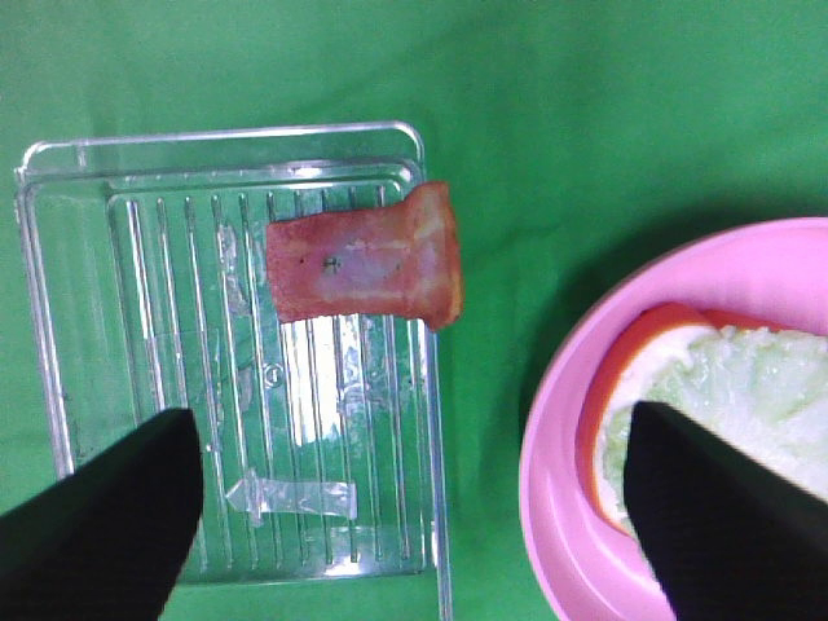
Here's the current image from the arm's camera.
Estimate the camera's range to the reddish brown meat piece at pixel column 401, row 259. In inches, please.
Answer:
9.6 in.
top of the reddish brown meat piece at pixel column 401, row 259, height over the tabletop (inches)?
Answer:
3.2 in.
